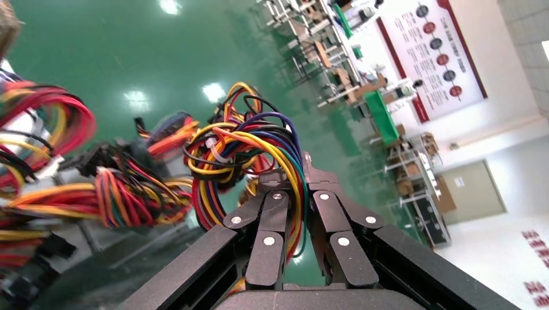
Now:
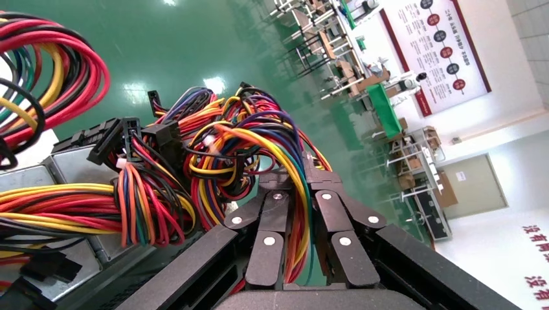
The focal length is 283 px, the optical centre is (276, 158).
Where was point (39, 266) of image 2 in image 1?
[48, 246]
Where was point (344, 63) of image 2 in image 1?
[342, 71]
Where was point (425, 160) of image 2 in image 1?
[423, 166]
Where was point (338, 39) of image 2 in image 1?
[334, 47]
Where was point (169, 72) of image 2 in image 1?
[167, 82]
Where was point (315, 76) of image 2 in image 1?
[312, 84]
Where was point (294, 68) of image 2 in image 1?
[291, 77]
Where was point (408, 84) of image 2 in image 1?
[405, 91]
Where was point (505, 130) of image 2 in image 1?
[502, 135]
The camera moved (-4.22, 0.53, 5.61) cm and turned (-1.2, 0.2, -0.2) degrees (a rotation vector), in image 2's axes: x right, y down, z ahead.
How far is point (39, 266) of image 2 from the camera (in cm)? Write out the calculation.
In image 1: (48, 246)
Lens distortion: small
Corrected for the turn = (48, 246) rotated by (1.2, -0.2, 0.2) degrees = (48, 239)
Parallax in y = 239 - 266 = -27 px
Pixels from centre = 239 - 158 = 81 px
Depth = (focal length * move down - pixels from centre * move ahead) / parallax = (283 * 0.53 - 81 * 5.61) / (-27) = (149.99 - 454.41) / (-27) = -304.42 / (-27) = 11.3 cm
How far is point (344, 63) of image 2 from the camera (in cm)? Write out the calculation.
In image 1: (342, 71)
Lens distortion: small
Corrected for the turn = (342, 71) rotated by (1.2, -0.2, 0.2) degrees = (342, 65)
Parallax in x = 342 - 344 = -2 px, too small to triangulate
Estimated depth ~ 474.7 cm
